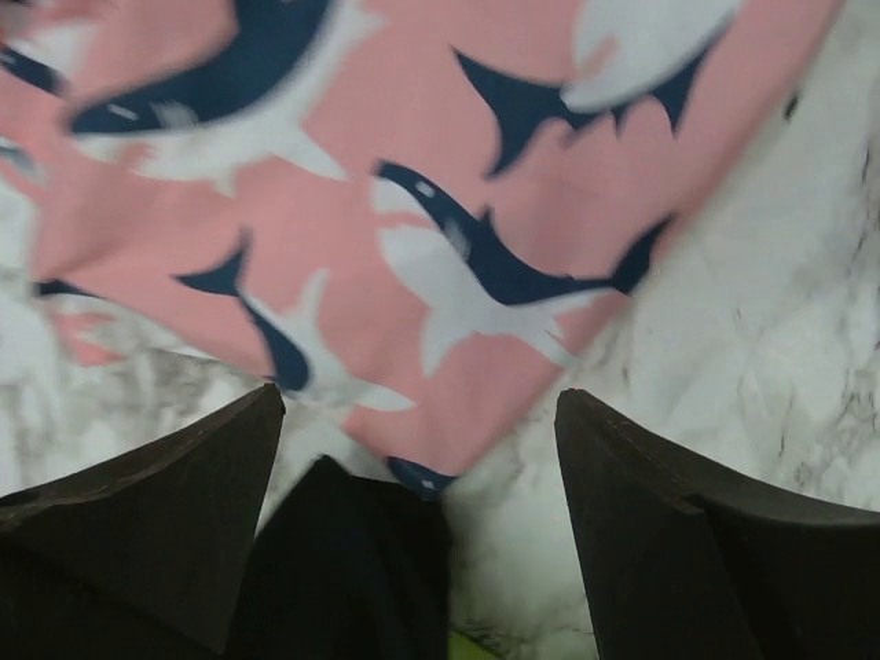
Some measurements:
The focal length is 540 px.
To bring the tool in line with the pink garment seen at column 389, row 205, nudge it left.
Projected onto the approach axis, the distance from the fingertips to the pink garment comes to 11.0 cm.
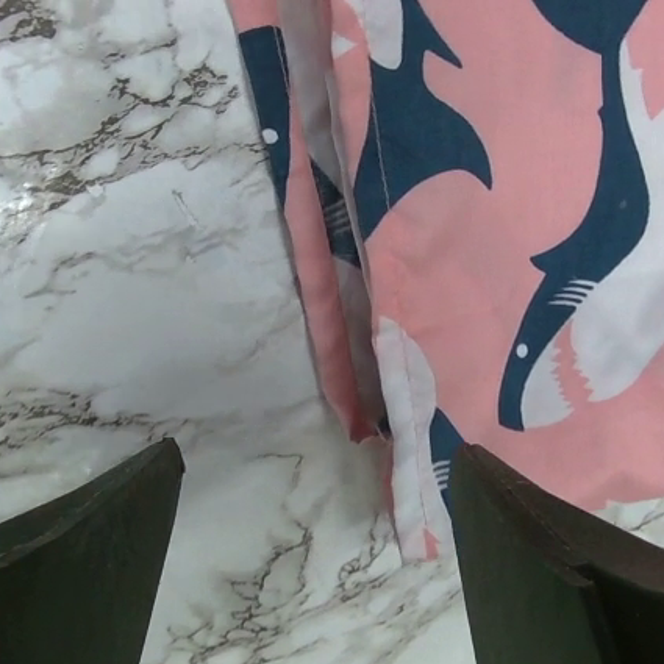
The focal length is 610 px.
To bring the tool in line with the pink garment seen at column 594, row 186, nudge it right.
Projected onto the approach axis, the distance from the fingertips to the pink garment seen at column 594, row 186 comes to 7.9 cm.
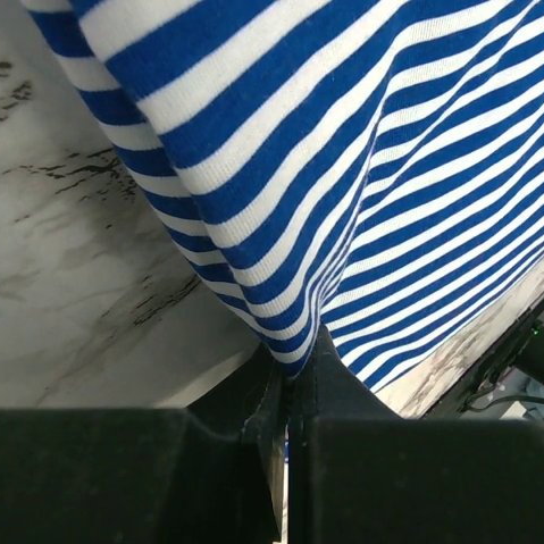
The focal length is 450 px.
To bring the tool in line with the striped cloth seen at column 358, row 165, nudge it right.
